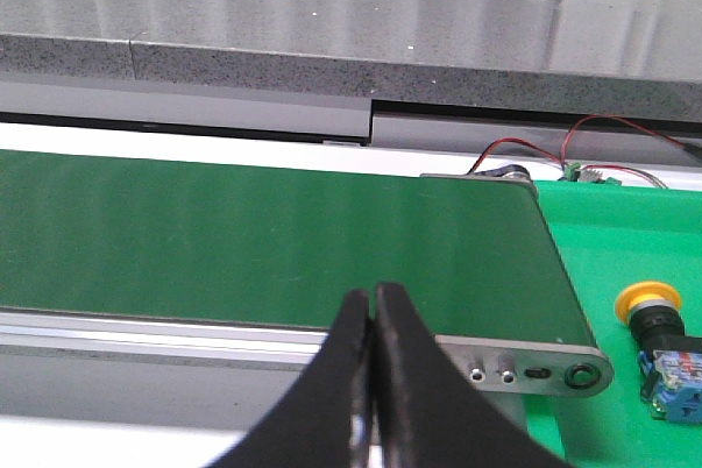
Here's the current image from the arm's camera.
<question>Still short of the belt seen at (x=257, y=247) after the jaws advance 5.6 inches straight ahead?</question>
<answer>yes</answer>
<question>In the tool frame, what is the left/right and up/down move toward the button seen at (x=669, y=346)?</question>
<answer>6.0 inches right, 4.6 inches down</answer>
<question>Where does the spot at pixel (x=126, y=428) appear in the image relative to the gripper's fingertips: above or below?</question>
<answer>below</answer>
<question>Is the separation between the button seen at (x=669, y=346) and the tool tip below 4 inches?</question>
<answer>no</answer>
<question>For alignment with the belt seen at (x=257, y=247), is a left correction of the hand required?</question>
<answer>yes</answer>
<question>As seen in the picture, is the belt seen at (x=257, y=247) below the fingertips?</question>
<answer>no</answer>
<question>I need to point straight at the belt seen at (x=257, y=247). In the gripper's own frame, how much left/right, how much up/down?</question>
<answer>2.5 inches left, 2.9 inches down</answer>
